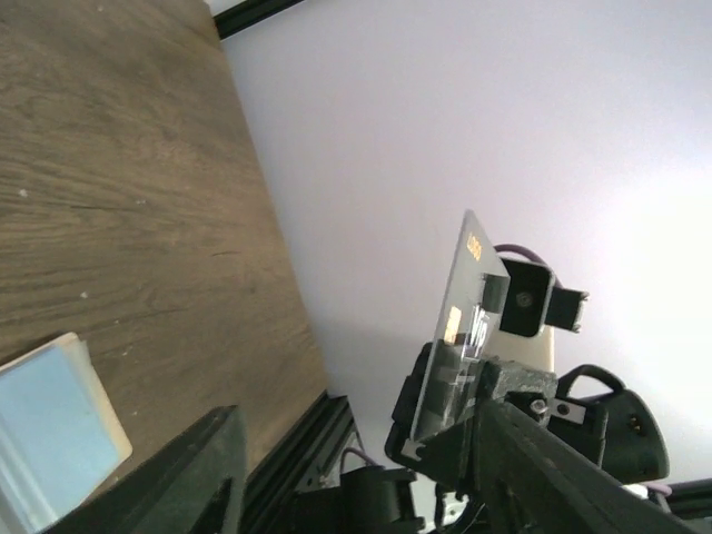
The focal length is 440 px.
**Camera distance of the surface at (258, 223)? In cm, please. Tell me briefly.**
Approximately 68.9 centimetres.

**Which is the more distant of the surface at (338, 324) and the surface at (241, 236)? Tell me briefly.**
The surface at (338, 324), I'd say.

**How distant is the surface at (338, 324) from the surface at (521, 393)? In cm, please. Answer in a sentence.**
I'd say 62.4 centimetres.

